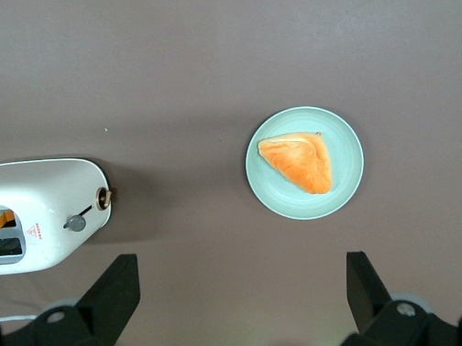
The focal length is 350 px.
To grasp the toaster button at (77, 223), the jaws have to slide left.
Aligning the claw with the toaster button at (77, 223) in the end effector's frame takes 26.2 cm to the left and 12.5 cm down.
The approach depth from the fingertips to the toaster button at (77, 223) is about 32.8 cm.
